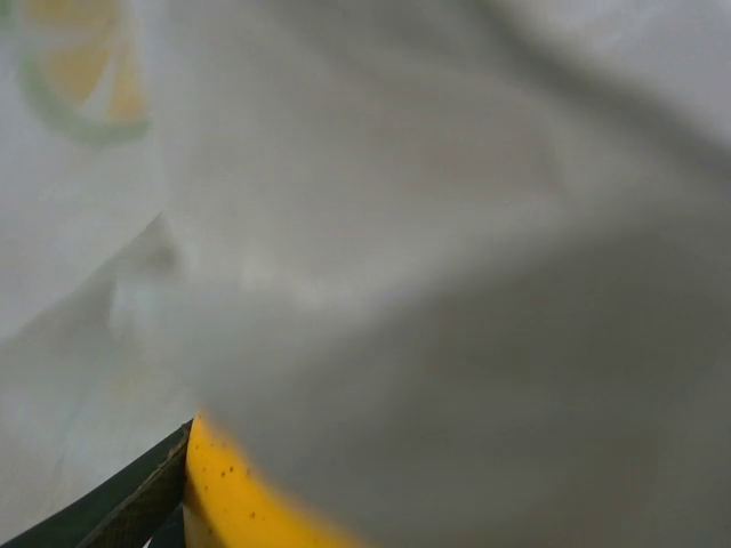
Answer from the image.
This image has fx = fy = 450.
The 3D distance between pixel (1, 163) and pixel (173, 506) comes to 34 centimetres.
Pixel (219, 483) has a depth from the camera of 7 centimetres.
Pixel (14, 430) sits 21 centimetres from the camera.
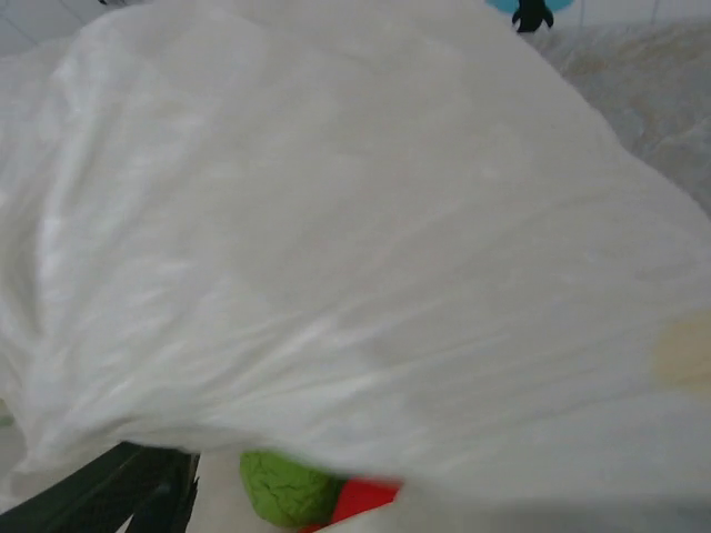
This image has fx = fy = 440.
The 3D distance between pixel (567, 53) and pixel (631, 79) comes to 7 centimetres.
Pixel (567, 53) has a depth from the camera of 40 centimetres.
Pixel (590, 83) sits 37 centimetres from the camera.
